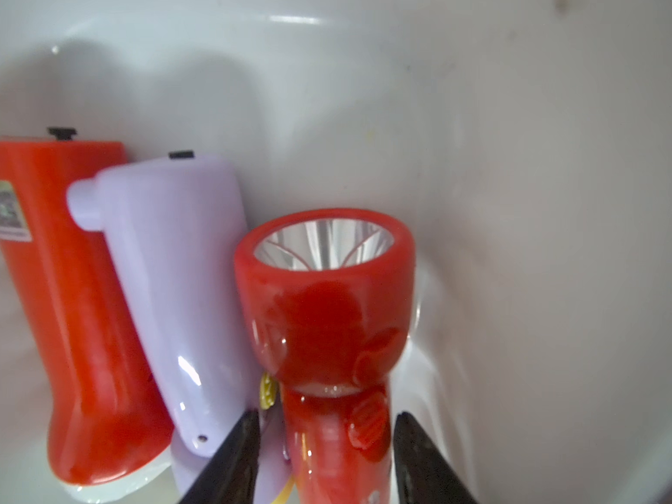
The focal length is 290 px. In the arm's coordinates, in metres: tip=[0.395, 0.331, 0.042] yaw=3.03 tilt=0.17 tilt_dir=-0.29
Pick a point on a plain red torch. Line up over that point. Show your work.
Plain red torch: pixel (326, 365)
Where the gripper would land: (326, 424)
Error right in the picture ≈ 0.003 m
Error up in the picture ≈ 0.037 m
Picture right, in the arm's axes = (cos(yaw), sin(yaw)) = (cos(3.03), sin(3.03)) = (-0.994, 0.111)
Picture up, in the arm's axes = (-sin(yaw), cos(yaw)) = (-0.111, -0.994)
Move = error right × picture right + error up × picture up = 0.003 × (-0.994, 0.111) + 0.037 × (-0.111, -0.994) = (-0.007, -0.036) m
New position = tip + move = (0.395, 0.331) + (-0.007, -0.036) = (0.388, 0.295) m
Length of the move = √((-0.007)² + (-0.036)²) = 0.037 m
Lined up already (within 0.02 m)? 0.037 ≥ 0.02, so no
